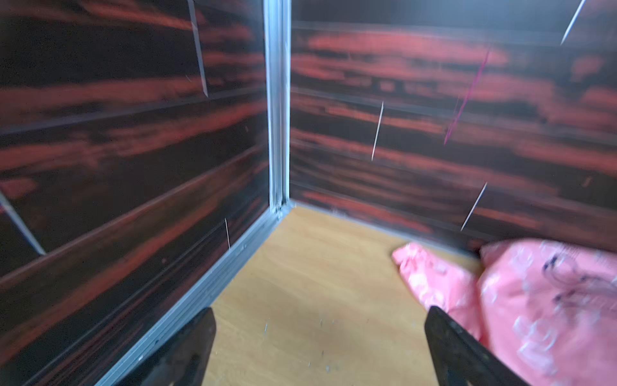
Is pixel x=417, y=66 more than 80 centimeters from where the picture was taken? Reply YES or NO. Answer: NO
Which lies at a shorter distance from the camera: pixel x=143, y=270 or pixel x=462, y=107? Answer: Pixel x=143, y=270
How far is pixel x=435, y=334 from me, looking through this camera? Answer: 7.5 centimeters
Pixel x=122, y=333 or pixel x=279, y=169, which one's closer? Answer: Pixel x=122, y=333
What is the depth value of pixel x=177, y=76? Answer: 28.0 centimeters
